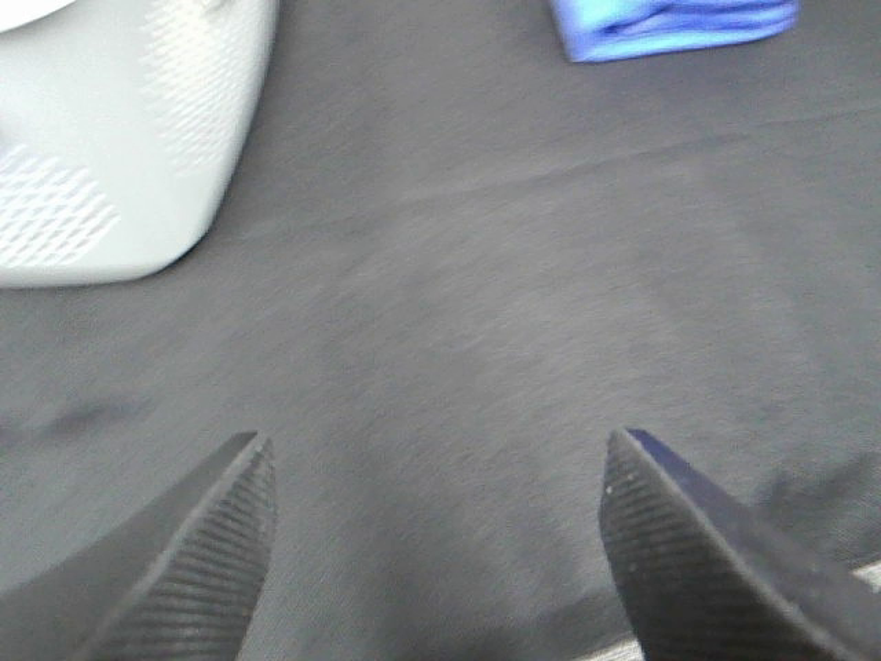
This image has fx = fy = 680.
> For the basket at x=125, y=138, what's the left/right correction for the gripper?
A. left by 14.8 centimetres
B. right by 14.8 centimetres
A
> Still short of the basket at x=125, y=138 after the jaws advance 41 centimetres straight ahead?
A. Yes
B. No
B
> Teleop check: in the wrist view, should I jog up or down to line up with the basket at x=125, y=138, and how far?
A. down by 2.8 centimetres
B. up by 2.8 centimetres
B
